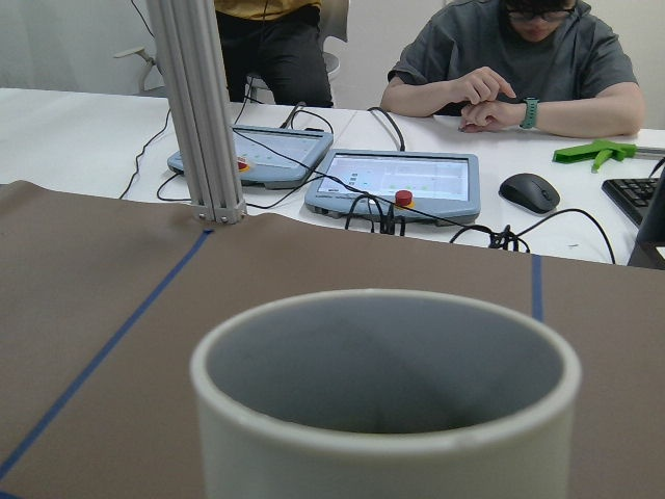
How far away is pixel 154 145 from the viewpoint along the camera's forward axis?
1122mm

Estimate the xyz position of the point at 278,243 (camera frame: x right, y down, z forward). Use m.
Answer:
(-0.068, -0.005, 0.598)

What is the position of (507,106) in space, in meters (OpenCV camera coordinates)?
(0.380, -0.309, 1.050)

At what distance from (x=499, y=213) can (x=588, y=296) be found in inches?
13.31

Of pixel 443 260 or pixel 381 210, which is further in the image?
pixel 381 210

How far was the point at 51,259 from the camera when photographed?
0.595 meters

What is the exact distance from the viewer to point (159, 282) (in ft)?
1.801

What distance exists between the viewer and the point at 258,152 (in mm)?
992

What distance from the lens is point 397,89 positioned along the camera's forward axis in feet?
3.907

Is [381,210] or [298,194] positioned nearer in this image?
[381,210]

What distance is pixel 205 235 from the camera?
618 millimetres

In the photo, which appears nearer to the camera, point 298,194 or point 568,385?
point 568,385

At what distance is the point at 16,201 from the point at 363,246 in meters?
0.533

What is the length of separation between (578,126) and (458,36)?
0.367 m

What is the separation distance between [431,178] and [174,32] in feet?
1.693

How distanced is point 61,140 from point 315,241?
2.910 ft

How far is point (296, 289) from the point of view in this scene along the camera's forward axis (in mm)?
528

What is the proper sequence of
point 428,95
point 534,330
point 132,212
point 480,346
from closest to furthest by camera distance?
point 480,346
point 534,330
point 132,212
point 428,95

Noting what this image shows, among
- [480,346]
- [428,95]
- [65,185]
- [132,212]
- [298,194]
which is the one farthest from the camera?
[428,95]

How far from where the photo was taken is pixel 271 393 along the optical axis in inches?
4.93

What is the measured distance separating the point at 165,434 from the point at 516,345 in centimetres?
34.1

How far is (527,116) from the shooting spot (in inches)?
41.39

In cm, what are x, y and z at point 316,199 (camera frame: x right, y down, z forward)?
(-3.0, -8.4, 82.7)
